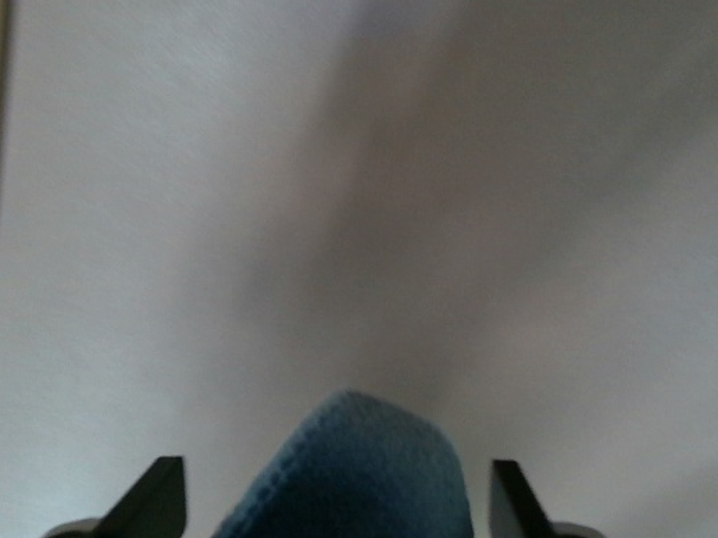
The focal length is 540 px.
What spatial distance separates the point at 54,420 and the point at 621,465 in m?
0.392

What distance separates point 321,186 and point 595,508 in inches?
13.01

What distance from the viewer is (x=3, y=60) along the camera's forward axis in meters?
0.227

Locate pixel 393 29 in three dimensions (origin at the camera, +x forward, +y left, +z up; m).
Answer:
(0.213, -0.014, 0.094)

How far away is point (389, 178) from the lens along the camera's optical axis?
0.823 feet

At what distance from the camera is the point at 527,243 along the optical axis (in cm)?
26.8

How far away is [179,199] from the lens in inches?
10.36

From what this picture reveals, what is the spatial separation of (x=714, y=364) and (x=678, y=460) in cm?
9.4

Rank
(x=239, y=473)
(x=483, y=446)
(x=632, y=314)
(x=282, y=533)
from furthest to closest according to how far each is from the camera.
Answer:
1. (x=239, y=473)
2. (x=483, y=446)
3. (x=632, y=314)
4. (x=282, y=533)

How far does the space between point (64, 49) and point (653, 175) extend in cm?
26.2

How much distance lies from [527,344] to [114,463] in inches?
12.01

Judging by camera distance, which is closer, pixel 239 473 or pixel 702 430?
pixel 702 430

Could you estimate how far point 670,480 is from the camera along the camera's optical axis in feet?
1.231

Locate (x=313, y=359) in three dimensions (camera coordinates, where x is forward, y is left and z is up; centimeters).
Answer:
(32.3, 2.7, -5.4)

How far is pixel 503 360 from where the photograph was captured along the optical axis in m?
0.317

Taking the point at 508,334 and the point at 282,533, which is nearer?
the point at 282,533

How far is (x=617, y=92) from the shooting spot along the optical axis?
0.222 meters

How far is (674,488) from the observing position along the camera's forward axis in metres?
0.381

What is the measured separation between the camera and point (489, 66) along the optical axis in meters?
0.219

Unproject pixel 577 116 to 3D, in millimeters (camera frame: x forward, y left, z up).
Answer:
(229, -94, 66)

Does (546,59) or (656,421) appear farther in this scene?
(656,421)

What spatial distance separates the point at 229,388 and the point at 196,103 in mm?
181

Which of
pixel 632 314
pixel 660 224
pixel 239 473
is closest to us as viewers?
pixel 660 224
